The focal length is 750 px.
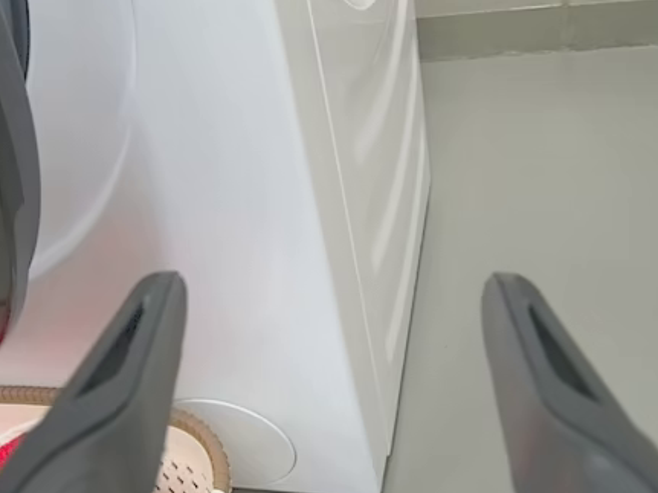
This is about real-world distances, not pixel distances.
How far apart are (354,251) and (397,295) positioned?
197mm

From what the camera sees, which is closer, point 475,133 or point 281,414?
point 281,414

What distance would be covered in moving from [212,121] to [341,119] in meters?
0.101

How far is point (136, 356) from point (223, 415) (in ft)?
1.510

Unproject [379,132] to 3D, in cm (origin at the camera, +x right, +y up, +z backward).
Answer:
(3.8, 8.8, -58.2)

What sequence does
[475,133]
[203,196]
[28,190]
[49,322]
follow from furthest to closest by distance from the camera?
[475,133]
[49,322]
[203,196]
[28,190]

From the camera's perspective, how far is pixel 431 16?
117.6cm

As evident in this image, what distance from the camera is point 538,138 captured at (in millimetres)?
986

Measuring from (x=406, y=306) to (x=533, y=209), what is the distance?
0.795 ft

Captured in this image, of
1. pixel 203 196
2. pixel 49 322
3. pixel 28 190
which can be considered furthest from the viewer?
pixel 49 322

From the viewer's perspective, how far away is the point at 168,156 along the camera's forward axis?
39.7 centimetres

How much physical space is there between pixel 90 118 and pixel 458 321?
448 millimetres

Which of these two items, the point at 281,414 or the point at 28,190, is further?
the point at 281,414

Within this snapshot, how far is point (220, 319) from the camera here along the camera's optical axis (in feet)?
1.543

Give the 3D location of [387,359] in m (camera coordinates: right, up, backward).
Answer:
(0.046, -0.092, -0.605)

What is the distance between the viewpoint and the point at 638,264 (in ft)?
2.517

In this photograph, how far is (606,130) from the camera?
974 mm

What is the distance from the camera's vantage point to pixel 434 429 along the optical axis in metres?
0.649

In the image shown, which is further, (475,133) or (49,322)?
(475,133)

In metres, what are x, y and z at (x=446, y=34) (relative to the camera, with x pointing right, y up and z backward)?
(0.184, 0.334, -1.189)

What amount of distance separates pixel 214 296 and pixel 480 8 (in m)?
0.880

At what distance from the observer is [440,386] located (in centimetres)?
68.4

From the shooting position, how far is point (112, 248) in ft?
1.470
